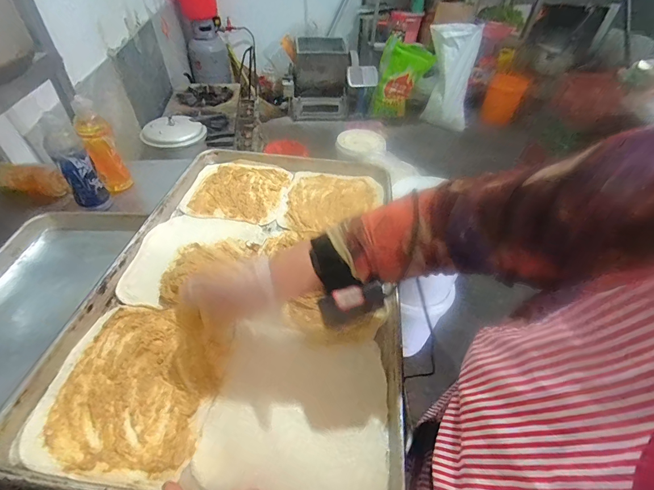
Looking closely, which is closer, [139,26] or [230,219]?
[230,219]

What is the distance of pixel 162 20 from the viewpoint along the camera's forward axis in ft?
7.552

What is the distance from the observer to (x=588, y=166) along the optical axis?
22.1 cm

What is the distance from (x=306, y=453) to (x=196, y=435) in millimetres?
114

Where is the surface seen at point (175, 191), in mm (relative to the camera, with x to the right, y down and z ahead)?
(-279, -99, 620)

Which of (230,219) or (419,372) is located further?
(419,372)

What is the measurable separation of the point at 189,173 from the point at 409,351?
55.9 centimetres

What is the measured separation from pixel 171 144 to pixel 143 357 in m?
1.294

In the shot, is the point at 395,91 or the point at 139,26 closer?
the point at 139,26

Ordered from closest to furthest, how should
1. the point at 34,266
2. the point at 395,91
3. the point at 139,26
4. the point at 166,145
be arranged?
the point at 34,266
the point at 166,145
the point at 139,26
the point at 395,91

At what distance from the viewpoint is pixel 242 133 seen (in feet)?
7.230

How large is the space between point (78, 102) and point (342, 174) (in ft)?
2.009

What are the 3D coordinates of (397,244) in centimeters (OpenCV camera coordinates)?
(7.1, -0.1, 34.1)

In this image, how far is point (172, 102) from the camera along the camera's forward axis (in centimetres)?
208.1

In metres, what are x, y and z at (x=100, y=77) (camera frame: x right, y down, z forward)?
(-1.008, -0.748, 1.501)

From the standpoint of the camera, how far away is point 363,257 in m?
0.345

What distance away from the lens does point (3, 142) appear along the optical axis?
39.90 inches

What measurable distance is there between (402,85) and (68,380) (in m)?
2.745

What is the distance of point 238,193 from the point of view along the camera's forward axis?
645 millimetres

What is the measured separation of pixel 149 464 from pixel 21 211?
0.895m

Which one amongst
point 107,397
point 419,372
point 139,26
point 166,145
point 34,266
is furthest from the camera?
point 139,26

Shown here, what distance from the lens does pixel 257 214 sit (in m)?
0.602

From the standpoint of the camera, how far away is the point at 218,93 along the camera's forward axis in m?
2.252
